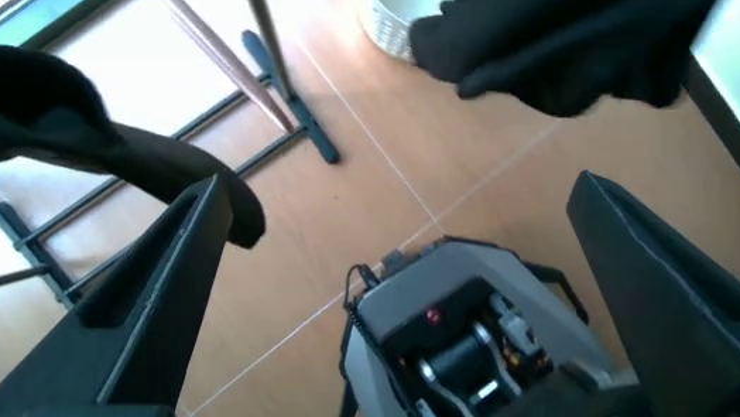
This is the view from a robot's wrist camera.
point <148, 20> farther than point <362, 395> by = 20.9 centimeters
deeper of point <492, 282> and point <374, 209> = Point <374, 209>
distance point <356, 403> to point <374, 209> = 49.2 centimeters
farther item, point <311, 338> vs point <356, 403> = Point <311, 338>
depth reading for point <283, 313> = 123.0 centimeters
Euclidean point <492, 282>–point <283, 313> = 56.7 centimeters
